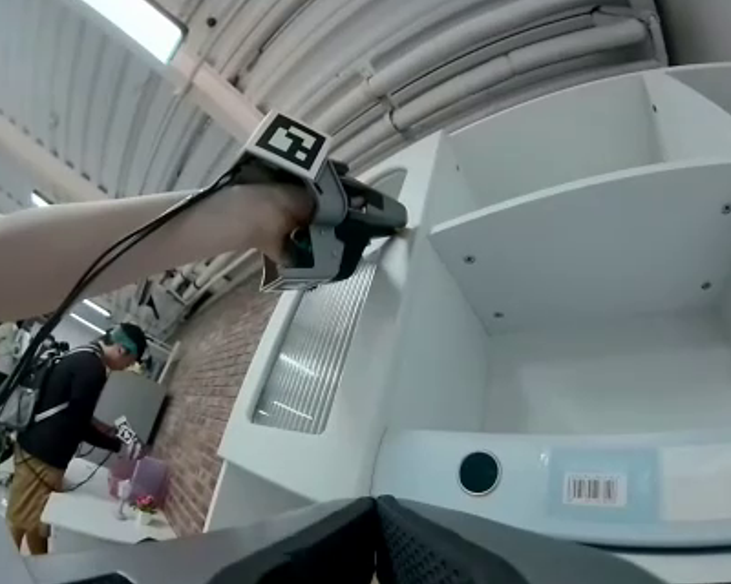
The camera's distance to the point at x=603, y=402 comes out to 0.29 m.
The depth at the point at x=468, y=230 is 0.34 m.
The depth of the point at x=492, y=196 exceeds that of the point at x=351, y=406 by 0.37 m.
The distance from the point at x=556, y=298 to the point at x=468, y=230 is 0.18 m.
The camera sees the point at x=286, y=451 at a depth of 0.26 m.
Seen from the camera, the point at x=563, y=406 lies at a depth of 0.33 m.
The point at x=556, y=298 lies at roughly 0.37 m from the camera.
